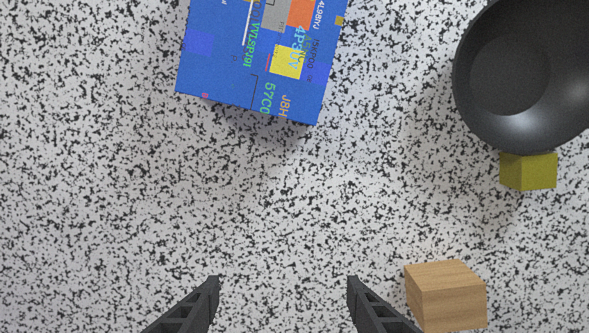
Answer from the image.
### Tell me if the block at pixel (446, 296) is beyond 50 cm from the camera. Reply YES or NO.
NO

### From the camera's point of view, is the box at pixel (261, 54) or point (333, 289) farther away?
point (333, 289)

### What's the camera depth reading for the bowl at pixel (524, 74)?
30.2 cm

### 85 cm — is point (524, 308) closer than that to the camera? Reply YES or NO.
YES

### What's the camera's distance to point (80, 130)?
31.6 cm

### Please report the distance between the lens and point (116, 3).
29.6 cm

